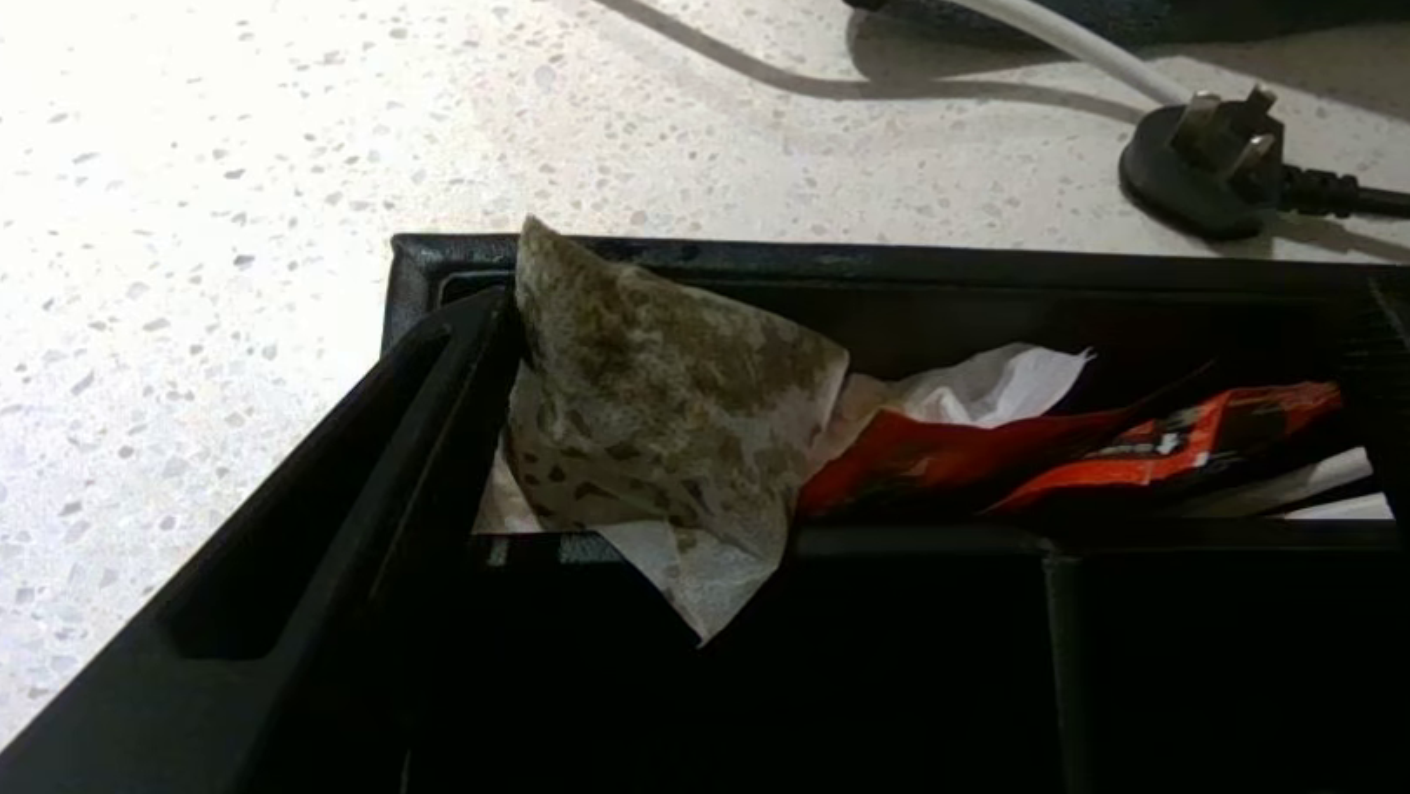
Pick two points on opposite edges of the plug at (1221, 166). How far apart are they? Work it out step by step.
Physical size ≈ 3.7 cm
Edges: (1122, 179), (1281, 159)
Size in the image = sqrt((1281 - 1122)^2 + (179 - 159)^2) = 160 px
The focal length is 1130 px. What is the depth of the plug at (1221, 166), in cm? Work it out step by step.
Depth = focal length * physical size / size in the image = 1130 * 3.7 / 160 = 26.1 cm
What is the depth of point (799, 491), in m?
0.13
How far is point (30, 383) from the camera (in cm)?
21.5
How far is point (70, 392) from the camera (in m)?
0.21
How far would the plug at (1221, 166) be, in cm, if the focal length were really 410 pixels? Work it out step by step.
Depth = focal length * physical size / size in the image = 410 * 3.7 / 160 = 9.5 cm
